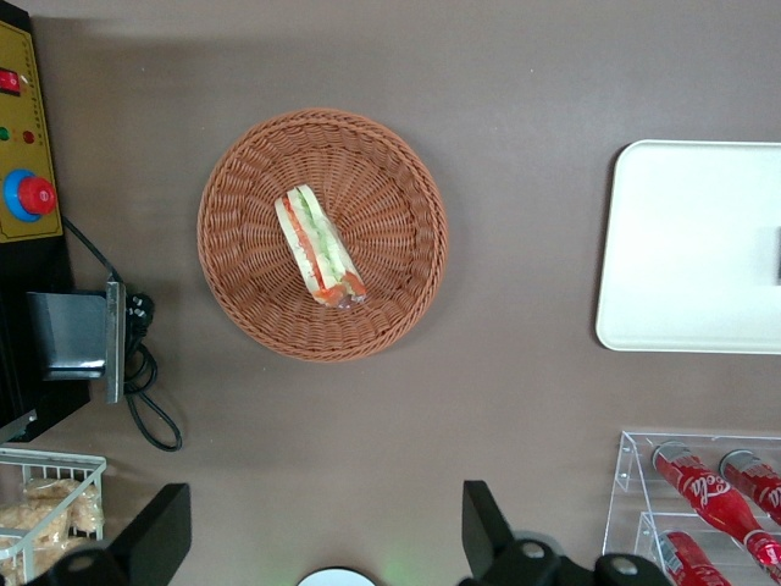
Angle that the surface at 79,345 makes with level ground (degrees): 13°
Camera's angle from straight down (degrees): 13°
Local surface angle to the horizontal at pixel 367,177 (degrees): 2°
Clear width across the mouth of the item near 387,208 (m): 0.273 metres
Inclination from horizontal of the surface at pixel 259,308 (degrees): 53°
